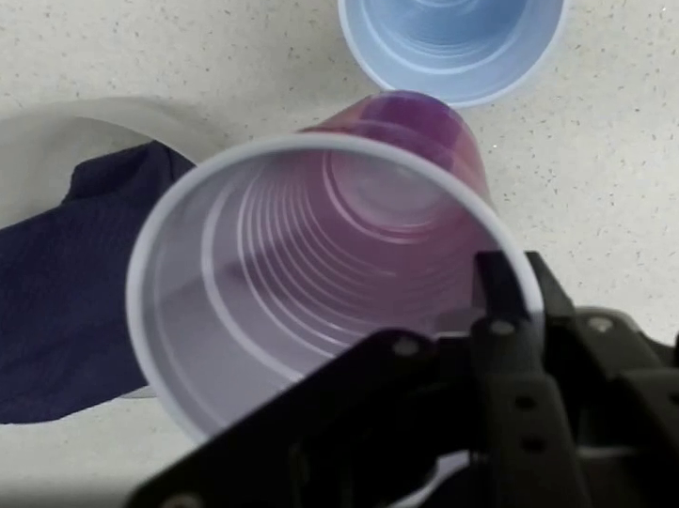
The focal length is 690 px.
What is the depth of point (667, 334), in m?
0.509
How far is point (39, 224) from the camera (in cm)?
42.4
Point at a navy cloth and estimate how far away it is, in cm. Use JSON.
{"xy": [39, 270], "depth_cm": 42.4}
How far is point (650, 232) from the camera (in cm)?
46.7
